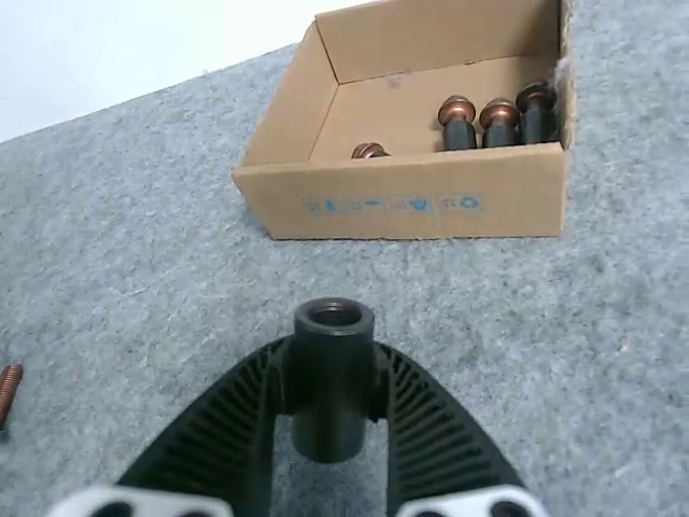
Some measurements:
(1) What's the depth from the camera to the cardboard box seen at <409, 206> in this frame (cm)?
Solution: Approximately 22.6 centimetres.
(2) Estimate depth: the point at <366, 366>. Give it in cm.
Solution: About 11.4 centimetres.
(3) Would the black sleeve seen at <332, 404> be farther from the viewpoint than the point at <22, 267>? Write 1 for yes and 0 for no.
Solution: 0
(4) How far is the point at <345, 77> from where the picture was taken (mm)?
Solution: Close to 350 millimetres.
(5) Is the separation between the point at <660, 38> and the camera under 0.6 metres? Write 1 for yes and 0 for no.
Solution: 1
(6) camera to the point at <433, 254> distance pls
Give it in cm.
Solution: Estimated at 23.6 centimetres.
